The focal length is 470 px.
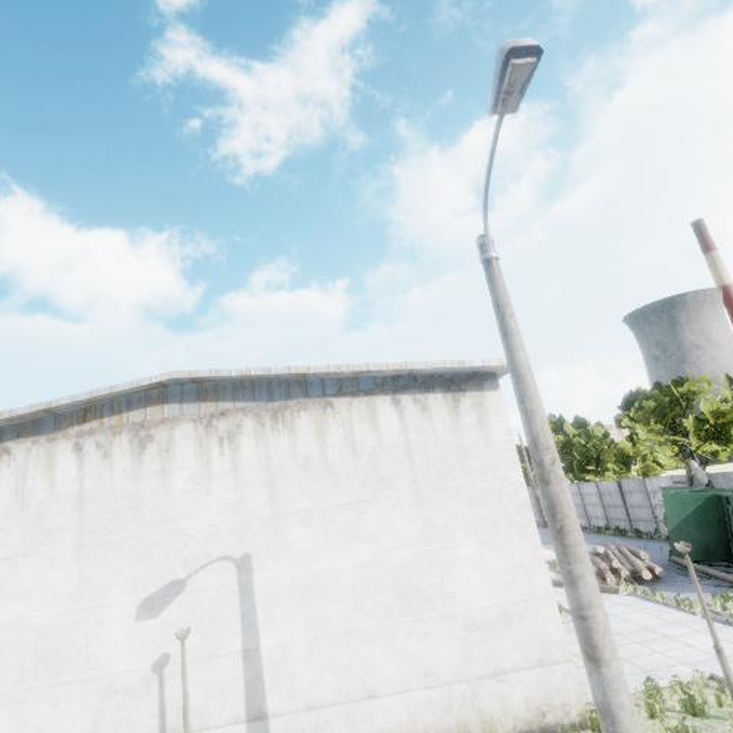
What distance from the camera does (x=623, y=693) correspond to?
581 centimetres

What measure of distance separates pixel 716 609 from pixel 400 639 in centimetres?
1277

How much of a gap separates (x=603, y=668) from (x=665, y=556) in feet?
82.9

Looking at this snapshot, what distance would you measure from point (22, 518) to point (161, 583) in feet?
12.1

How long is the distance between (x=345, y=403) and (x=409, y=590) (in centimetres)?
457

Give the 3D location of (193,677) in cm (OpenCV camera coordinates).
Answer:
(-376, 673, 1026)

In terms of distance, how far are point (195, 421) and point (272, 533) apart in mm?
3341

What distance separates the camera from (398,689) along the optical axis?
1057cm

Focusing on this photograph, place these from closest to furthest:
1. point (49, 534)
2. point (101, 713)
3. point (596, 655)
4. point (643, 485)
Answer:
point (596, 655) → point (101, 713) → point (49, 534) → point (643, 485)

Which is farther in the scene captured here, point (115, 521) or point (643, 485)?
point (643, 485)

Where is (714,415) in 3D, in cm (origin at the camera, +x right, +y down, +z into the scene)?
(2214, 311, 3186)

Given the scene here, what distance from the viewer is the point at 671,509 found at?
24321mm

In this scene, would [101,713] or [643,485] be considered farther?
[643,485]

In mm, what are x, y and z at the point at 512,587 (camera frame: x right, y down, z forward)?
(3317, 5101, 11339)

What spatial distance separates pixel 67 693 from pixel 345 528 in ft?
22.3

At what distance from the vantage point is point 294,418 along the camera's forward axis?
1197 cm

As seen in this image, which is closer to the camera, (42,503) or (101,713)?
(101,713)

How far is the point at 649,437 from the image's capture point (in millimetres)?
33680

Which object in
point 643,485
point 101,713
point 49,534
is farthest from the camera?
point 643,485

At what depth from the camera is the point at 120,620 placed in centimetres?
1042

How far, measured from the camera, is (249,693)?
10.3m

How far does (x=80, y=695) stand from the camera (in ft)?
32.7

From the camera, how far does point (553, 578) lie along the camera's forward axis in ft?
77.5
